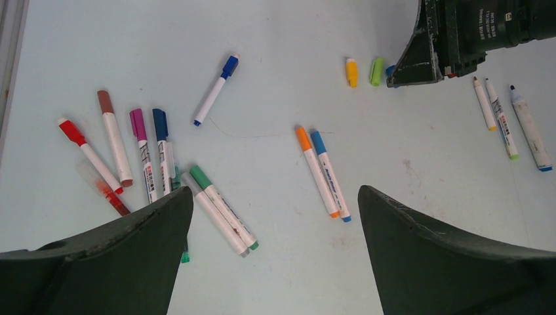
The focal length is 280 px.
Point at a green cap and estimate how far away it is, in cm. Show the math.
Position in the image: (195, 172)
Edge pixels: (192, 167), (207, 186)
Size in the image = √((207 − 192)² + (186 − 167)²) = 24 px
True size ≈ 2.9 cm
Depth = focal length × true size ÷ size in the image = 280 × 2.9 ÷ 24 = 33.8 cm
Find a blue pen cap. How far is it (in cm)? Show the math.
Position in the image: (158, 115)
Edge pixels: (158, 109), (162, 140)
Size in the image = √((162 − 158)² + (140 − 109)²) = 31 px
True size ≈ 3.9 cm
Depth = focal length × true size ÷ size in the image = 280 × 3.9 ÷ 31 = 35.2 cm
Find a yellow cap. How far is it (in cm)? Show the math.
Position in the image: (350, 62)
Edge pixels: (350, 58), (353, 87)
Size in the image = √((353 − 350)² + (87 − 58)²) = 29 px
True size ≈ 4.1 cm
Depth = focal length × true size ÷ size in the image = 280 × 4.1 ÷ 29 = 39.6 cm
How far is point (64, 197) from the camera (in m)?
0.317
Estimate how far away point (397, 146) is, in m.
0.394
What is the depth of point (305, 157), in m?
0.371
